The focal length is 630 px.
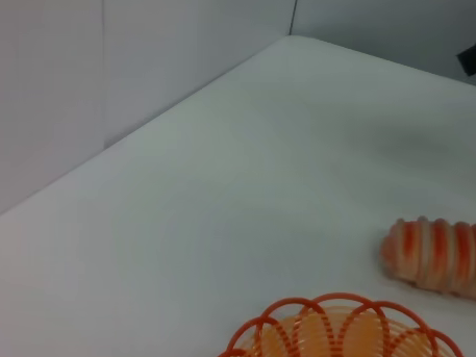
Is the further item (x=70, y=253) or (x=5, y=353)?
(x=70, y=253)

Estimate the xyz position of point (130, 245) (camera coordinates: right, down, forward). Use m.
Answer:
(-0.083, 0.052, 0.489)

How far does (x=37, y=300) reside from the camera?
1.414ft

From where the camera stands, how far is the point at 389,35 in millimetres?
885

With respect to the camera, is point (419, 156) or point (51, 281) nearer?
point (51, 281)

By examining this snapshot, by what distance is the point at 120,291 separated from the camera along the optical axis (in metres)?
0.446

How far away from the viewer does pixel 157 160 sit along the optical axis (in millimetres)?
594

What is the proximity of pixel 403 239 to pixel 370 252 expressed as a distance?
4.7 cm

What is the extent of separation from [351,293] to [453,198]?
185 mm

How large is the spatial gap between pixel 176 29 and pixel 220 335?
335 millimetres

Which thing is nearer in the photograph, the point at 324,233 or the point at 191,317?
the point at 191,317

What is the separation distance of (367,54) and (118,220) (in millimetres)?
528

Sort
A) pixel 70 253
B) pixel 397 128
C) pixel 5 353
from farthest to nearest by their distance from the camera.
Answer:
pixel 397 128
pixel 70 253
pixel 5 353

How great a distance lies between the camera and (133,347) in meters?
0.406

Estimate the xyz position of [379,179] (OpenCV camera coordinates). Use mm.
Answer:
(136, 1, 612)

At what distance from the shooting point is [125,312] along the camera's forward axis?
43.1 cm

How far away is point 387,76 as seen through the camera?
82.4 cm

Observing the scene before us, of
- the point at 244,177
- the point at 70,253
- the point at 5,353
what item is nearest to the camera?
the point at 5,353

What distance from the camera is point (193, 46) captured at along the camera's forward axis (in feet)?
2.225

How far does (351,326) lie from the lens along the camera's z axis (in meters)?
0.423

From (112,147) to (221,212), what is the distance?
0.136 m

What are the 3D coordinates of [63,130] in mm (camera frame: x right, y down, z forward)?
(-145, -40, 531)

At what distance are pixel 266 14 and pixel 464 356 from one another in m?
0.522
